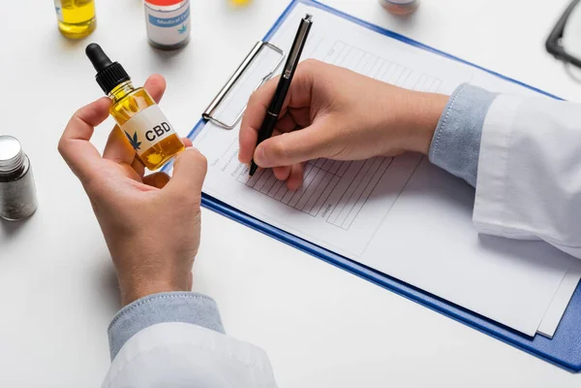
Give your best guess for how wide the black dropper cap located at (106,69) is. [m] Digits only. 0.02
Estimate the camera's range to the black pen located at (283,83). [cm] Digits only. 98
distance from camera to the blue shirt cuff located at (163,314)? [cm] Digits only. 87
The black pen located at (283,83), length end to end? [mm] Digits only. 139
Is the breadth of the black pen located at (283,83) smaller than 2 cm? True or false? true
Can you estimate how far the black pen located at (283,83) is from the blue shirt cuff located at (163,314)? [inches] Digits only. 9
